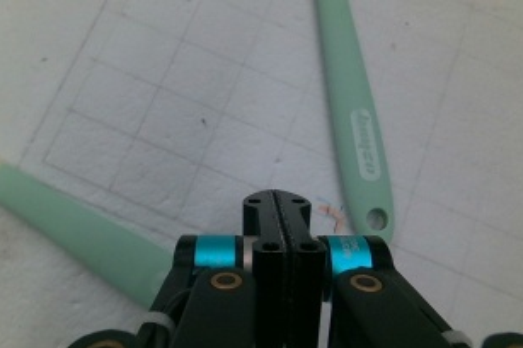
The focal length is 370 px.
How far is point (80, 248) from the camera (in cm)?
11.5
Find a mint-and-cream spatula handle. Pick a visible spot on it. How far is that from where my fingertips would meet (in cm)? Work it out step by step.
Where the fingertips would meet: at (268, 229), depth ≈ 11.4 cm
Mint-and-cream spatula handle: at (355, 127), depth ≈ 12.3 cm
Forward = object depth - fingertip depth = 12.3 - 11.4 = 0.9 cm
Right of the fingertips ≈ 3.0 cm
Down from the fingertips ≈ -3.3 cm
Total distance = √(forward² + right² + down²) = √(0.9² + 3.0² + (-3.3)²) = 4.5 cm
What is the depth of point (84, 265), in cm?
11.6
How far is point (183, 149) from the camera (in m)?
0.12
